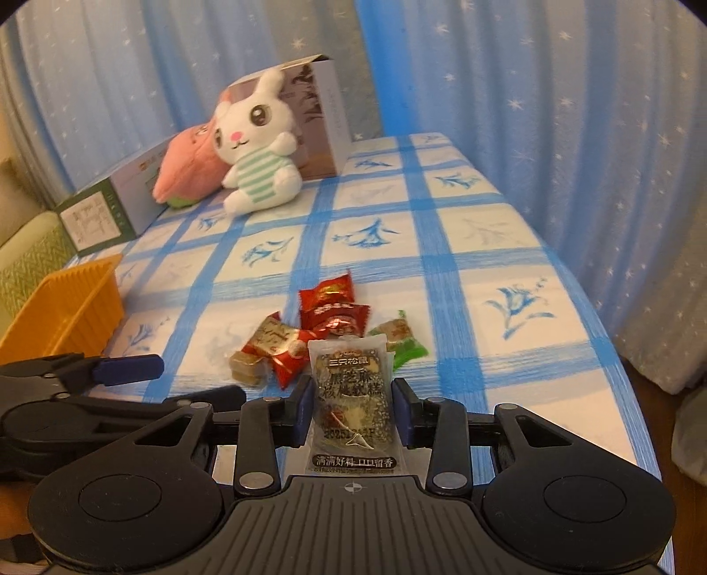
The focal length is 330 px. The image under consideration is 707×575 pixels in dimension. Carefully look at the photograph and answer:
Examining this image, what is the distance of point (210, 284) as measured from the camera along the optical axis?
325 millimetres

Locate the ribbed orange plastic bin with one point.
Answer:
[66,304]

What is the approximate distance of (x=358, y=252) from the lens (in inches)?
12.19

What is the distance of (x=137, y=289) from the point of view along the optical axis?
359 millimetres

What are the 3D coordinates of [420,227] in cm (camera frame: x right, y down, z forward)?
(6.9, -8.0, 32.3)

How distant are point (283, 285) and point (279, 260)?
4.1cm

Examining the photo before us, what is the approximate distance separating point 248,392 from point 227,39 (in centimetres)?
76.5

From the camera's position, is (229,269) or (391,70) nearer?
(229,269)

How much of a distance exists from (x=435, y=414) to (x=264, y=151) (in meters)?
0.382

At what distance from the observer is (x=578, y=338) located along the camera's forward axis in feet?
0.638

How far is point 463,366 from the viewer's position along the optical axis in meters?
0.203

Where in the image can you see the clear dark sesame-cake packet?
(351,398)

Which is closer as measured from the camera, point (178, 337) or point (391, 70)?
point (178, 337)

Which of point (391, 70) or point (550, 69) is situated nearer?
point (550, 69)

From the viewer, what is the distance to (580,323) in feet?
0.663

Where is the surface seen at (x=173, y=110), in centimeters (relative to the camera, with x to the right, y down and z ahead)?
(-47.9, -52.5, 67.6)

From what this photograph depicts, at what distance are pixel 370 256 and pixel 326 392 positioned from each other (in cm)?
18.6

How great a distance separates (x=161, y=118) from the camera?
673 mm

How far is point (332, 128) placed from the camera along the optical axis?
1.435 feet
